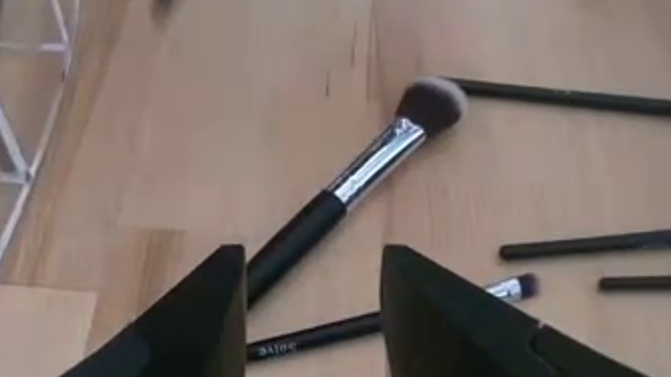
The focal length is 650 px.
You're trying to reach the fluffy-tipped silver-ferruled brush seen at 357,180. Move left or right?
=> right
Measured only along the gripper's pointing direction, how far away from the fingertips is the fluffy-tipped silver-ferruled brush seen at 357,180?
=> 11.6 centimetres
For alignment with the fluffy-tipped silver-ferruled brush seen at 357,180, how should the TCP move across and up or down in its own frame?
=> right by 2.4 centimetres and down by 2.7 centimetres
